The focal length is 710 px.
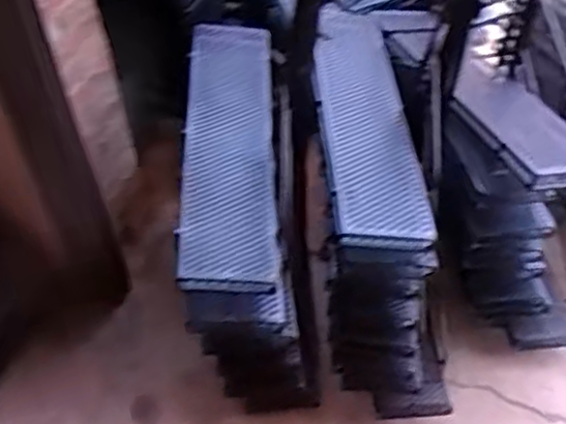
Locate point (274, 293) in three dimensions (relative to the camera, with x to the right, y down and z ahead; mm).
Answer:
(-12, 120, 1050)

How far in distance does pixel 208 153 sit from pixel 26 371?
24.30 inches

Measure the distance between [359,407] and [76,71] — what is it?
836mm

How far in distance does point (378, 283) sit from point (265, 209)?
23.1 centimetres

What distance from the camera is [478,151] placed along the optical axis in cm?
119.5

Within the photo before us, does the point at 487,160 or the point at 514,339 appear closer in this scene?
the point at 487,160

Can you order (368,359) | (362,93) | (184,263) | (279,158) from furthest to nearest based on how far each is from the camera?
(362,93)
(368,359)
(279,158)
(184,263)

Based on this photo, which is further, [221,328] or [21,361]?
[21,361]

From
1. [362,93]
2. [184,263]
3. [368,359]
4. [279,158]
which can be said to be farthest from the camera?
[362,93]

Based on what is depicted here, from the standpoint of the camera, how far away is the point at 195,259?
40.54 inches

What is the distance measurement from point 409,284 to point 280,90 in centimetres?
37.9

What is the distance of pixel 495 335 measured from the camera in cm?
149.9

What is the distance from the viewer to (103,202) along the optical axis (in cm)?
162.9

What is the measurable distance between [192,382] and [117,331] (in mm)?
197

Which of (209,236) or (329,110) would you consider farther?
(329,110)

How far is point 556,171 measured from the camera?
1.09 meters

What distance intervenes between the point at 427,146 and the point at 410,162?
43 millimetres

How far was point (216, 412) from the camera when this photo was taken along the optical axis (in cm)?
139.5

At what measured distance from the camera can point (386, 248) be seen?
3.518ft

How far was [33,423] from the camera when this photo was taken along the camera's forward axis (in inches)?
54.12

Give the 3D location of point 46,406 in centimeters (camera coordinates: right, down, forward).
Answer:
(-46.9, 38.6, 139.5)

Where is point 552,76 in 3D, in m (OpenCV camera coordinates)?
(0.539, -0.273, 1.431)

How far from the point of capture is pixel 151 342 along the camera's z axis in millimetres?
1461
